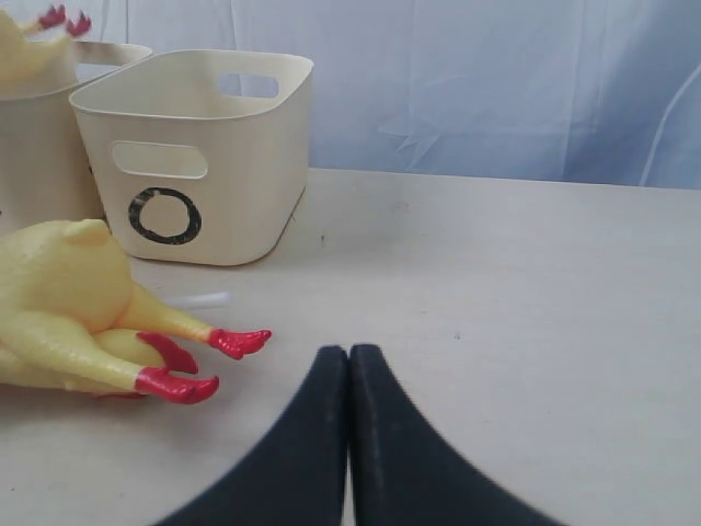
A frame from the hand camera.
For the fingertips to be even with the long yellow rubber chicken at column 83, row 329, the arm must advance 17.9cm.
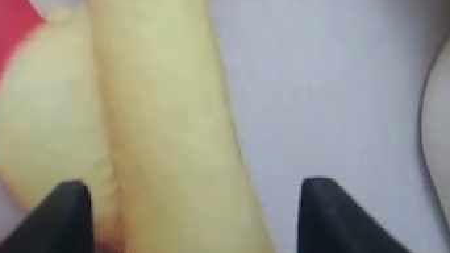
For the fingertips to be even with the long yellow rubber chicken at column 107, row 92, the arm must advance 2.3cm.
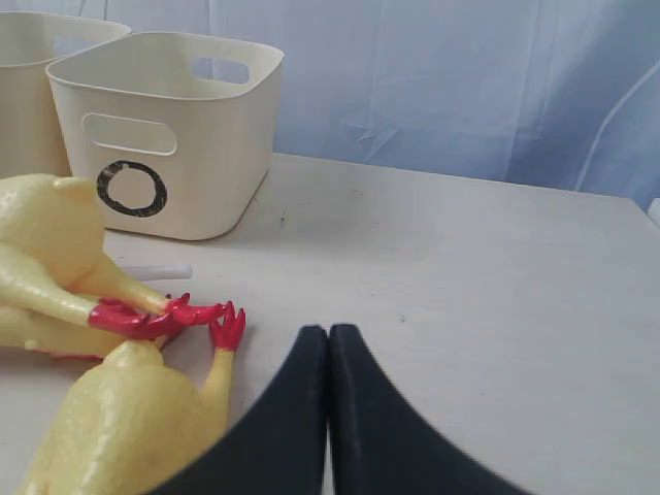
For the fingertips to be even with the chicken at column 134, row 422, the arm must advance 8.5cm.
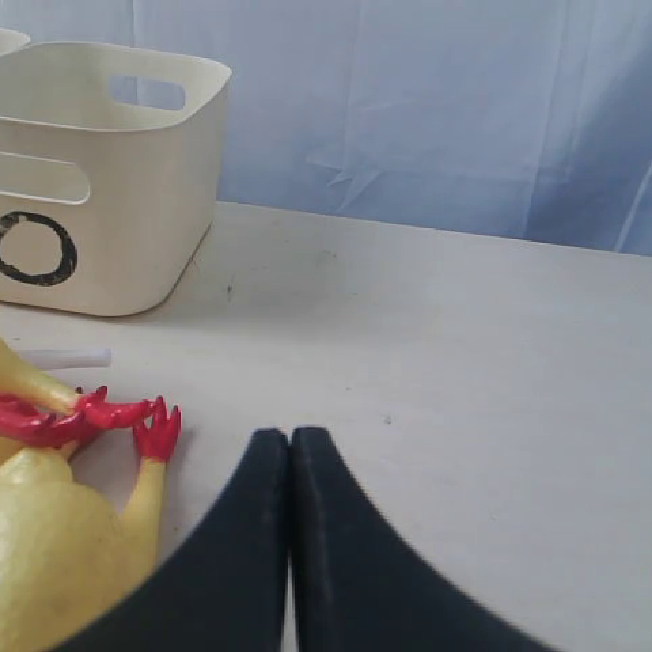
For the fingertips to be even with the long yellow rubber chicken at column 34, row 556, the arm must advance 8.5cm.
